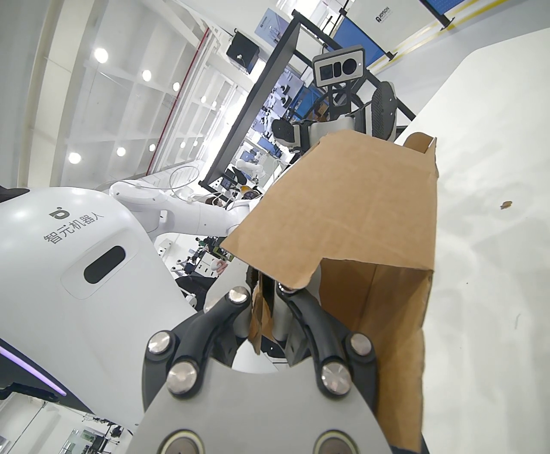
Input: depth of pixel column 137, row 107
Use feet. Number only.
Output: 13.2
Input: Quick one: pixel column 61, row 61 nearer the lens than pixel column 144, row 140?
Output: yes
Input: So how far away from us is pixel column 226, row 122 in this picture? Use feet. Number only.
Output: 16.6
